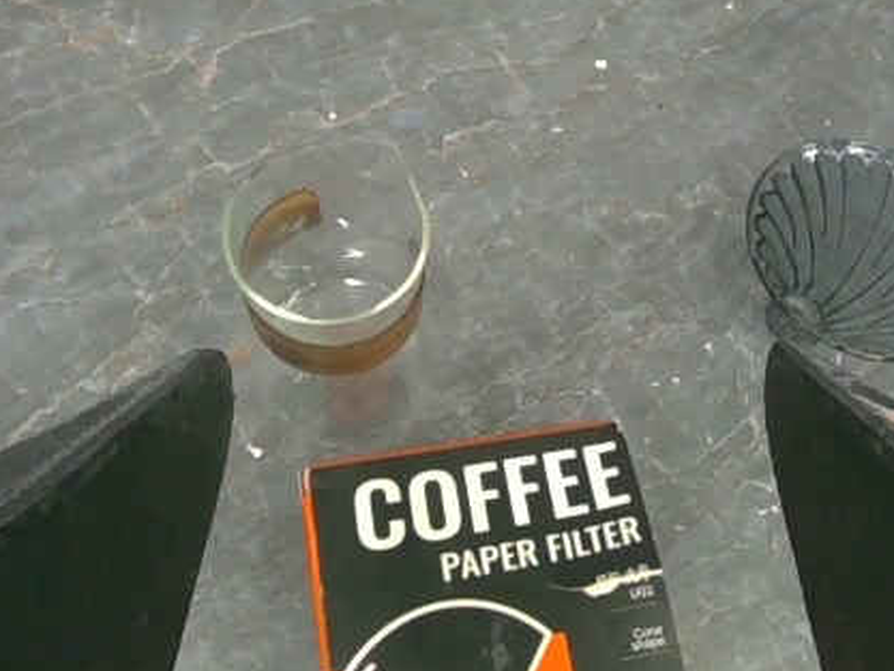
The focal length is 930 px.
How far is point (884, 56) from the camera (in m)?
0.57
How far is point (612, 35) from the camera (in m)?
0.55
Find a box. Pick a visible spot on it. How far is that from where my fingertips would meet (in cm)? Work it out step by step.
Where the fingertips would meet: pixel (493, 368), depth ≈ 14.9 cm
Box: pixel (500, 646), depth ≈ 34.3 cm
Ahead = object depth - fingertip depth = 34.3 - 14.9 = 19.4 cm
Right of the fingertips ≈ 0.0 cm
Down from the fingertips ≈ 12.8 cm
Total distance = sqrt(ahead^2 + right^2 + down^2) = sqrt(19.4^2 + 0.0^2 + 12.8^2) = 23.2 cm
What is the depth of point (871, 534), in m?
0.11
